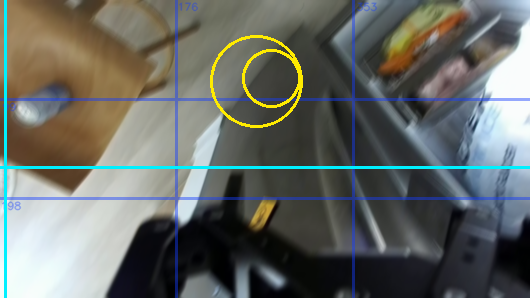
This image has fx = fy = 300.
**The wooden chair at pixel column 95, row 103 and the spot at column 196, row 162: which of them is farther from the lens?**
the spot at column 196, row 162

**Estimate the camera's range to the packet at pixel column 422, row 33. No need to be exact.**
869 mm

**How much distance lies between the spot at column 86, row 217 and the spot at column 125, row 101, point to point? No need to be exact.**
1442 mm

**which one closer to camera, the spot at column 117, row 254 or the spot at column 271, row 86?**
the spot at column 271, row 86

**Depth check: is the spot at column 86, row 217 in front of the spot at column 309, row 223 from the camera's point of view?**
no

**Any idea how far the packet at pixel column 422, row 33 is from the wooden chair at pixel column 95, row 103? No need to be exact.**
932 mm

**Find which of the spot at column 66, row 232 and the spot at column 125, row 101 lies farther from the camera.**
the spot at column 66, row 232

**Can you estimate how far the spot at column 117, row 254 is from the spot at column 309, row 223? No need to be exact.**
2101 mm

